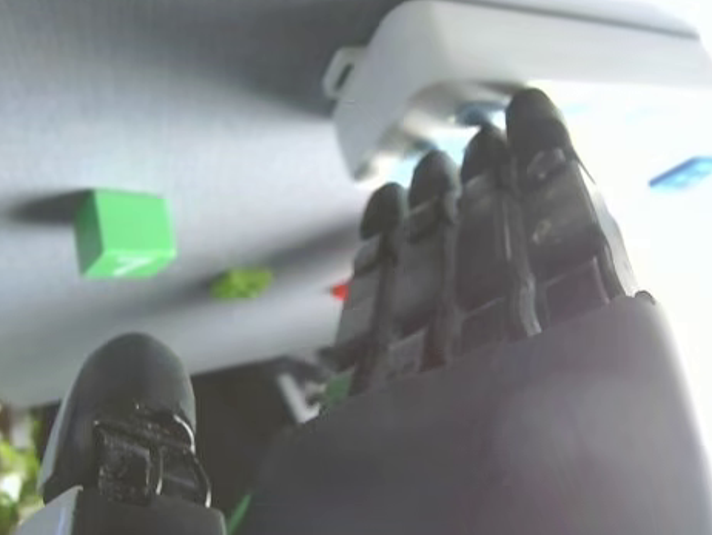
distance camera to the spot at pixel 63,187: 22.5cm
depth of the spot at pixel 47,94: 17.0cm
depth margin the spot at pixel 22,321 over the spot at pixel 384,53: 21.3cm
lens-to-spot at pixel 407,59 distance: 16.1cm
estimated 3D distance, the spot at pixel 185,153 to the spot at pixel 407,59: 10.8cm
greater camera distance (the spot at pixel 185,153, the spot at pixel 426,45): the spot at pixel 185,153
